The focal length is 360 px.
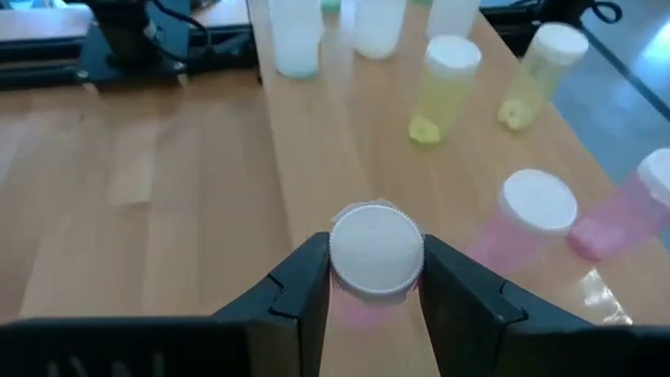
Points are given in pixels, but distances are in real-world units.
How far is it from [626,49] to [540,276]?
2.522 metres

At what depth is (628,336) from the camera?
0.118 ft

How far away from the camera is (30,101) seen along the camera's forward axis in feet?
1.420

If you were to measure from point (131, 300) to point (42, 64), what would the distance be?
0.354 metres

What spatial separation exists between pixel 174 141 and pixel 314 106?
0.782 feet

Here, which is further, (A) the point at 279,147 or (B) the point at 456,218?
(A) the point at 279,147

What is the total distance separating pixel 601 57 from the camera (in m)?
1.917

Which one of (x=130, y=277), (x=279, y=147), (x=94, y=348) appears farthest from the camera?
(x=130, y=277)

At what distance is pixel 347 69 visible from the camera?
0.259 m

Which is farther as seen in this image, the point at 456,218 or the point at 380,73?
the point at 380,73

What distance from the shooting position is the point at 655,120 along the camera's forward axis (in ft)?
5.392

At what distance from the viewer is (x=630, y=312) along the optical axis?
0.541 ft

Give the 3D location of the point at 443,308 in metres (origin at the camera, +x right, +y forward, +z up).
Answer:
(0.026, 0.084, -0.029)

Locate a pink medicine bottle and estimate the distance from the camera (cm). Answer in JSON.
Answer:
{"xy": [375, 254], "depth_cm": 9.6}

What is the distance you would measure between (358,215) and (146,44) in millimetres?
442

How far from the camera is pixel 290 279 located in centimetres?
7.4

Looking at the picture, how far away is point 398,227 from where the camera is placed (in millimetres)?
100

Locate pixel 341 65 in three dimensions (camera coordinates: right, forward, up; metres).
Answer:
(0.005, 0.261, 0.090)
